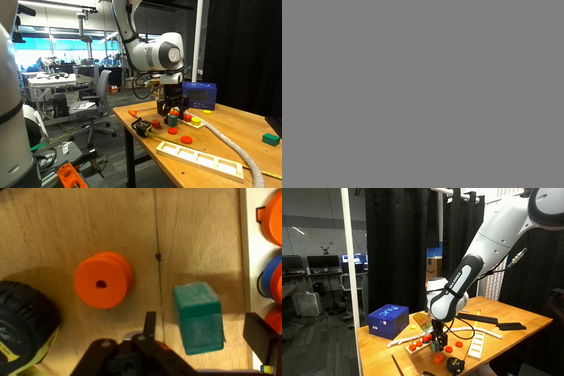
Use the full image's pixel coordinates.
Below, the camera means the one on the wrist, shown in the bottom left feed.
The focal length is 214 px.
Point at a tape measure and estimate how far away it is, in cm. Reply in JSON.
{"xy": [15, 328], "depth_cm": 13.7}
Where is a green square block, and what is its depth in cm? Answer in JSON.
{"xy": [200, 321], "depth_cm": 13.8}
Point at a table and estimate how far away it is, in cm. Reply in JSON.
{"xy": [76, 223], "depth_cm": 15.0}
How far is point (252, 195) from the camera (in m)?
0.142
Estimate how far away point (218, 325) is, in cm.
14.0
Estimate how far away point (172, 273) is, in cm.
16.8
